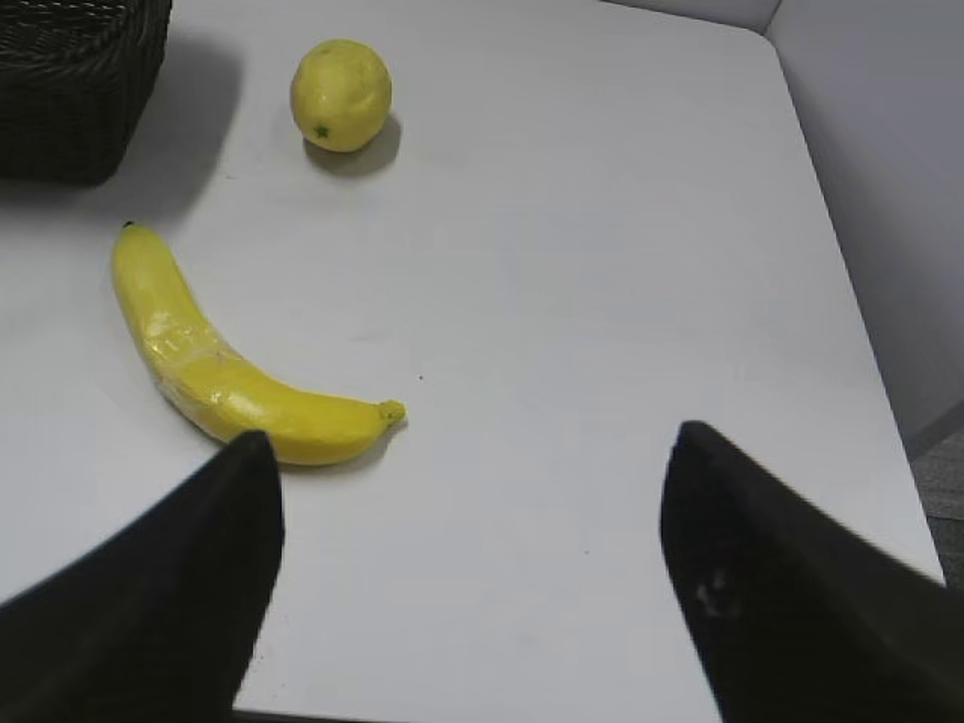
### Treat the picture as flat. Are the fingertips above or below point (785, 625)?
Above.

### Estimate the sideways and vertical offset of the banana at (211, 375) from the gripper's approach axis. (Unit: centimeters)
Left 12.5 cm / down 9.3 cm.

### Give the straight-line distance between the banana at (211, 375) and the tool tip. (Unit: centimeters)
About 27.1 cm.

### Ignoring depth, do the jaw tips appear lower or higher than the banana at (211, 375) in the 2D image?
Lower.

